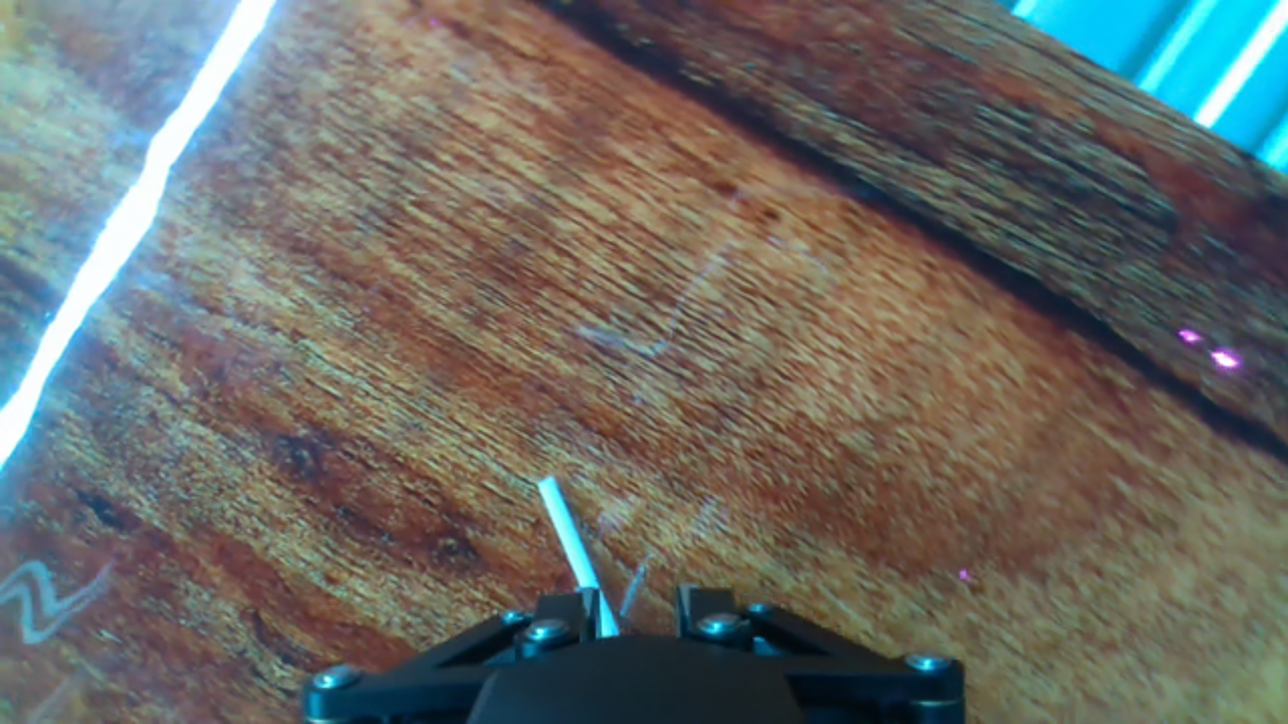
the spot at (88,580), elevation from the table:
0 mm
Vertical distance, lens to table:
265 mm
